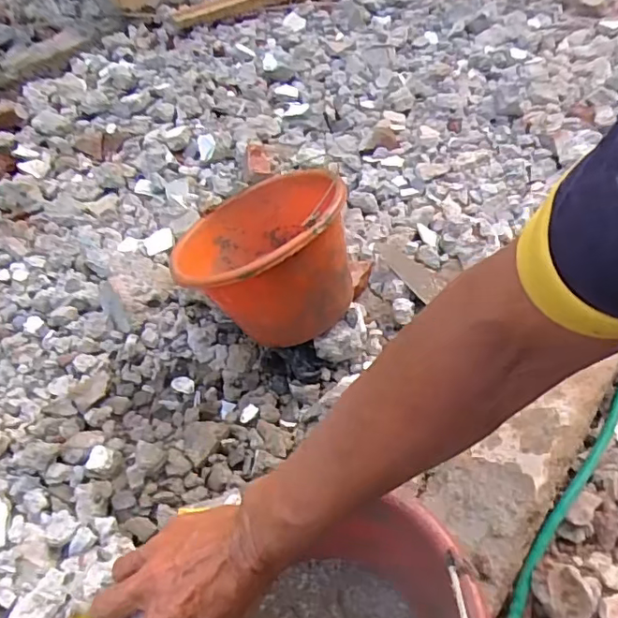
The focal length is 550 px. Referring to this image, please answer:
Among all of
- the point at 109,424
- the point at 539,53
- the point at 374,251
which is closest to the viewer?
the point at 109,424

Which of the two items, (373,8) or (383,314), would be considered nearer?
(383,314)

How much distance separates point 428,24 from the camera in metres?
1.360

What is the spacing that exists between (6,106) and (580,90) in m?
1.226

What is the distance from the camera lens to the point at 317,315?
732 millimetres

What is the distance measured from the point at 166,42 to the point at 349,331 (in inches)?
37.74

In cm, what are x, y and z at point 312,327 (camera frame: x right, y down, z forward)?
(0.4, 2.5, 74.4)

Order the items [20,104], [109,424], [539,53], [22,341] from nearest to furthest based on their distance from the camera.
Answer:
[109,424] < [22,341] < [20,104] < [539,53]

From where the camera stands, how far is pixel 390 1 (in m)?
1.393

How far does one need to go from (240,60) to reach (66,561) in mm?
1049

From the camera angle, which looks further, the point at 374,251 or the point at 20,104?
the point at 20,104

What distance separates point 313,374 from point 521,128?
72.8cm

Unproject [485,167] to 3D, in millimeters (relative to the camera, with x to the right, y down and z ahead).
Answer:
(333, -268, 1041)

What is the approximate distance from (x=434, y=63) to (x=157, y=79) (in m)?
0.620

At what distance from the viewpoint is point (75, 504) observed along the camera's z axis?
0.640 metres

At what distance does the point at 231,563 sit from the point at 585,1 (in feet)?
5.437

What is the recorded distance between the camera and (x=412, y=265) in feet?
2.893

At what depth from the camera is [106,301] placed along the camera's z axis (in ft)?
2.740

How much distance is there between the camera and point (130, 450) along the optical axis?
0.690 meters

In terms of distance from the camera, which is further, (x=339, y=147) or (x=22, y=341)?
(x=339, y=147)

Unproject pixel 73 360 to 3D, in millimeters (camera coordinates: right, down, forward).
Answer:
(-328, 71, 768)

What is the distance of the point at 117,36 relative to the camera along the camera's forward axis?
1299 millimetres

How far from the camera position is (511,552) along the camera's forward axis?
56.3cm
